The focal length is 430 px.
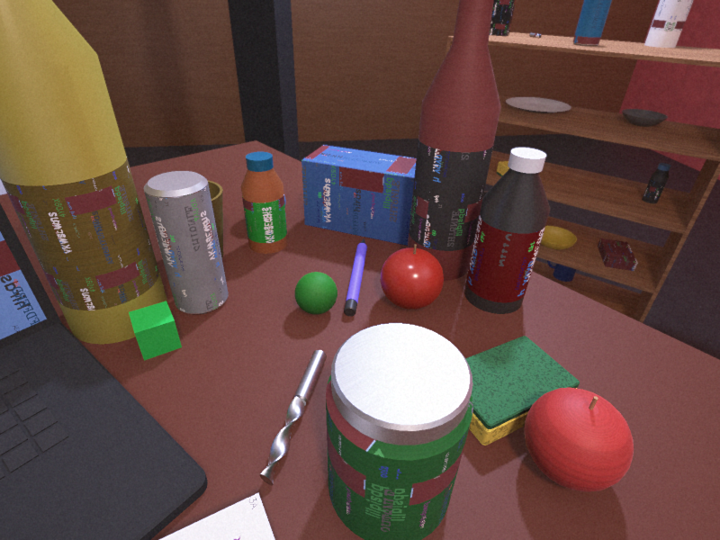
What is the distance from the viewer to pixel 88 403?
0.326 m

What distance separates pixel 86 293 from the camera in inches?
14.32

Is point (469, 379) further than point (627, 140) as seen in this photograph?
No

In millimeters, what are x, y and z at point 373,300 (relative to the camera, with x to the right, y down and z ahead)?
(15, 32, 460)

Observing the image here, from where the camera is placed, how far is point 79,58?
0.965 feet

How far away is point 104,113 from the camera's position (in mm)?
322

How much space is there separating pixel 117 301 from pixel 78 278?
0.118 ft

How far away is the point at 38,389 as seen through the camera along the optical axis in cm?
33.6

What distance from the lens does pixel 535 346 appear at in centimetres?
37.1

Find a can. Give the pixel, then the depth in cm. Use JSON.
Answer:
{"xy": [187, 239], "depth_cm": 38.2}

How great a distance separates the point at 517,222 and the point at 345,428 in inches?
10.17

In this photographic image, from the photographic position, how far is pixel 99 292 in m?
0.366

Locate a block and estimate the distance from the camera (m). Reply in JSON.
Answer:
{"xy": [155, 329], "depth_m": 0.371}

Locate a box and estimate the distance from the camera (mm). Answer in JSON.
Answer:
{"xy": [359, 193], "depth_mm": 540}

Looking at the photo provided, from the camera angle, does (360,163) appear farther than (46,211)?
Yes

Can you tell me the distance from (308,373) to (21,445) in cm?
20.3

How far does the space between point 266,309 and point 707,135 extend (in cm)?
137.0

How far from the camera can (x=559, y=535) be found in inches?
10.52

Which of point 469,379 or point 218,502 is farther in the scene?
point 218,502

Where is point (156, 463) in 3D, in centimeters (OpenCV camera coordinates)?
(-13.6, 13.0, 28.7)
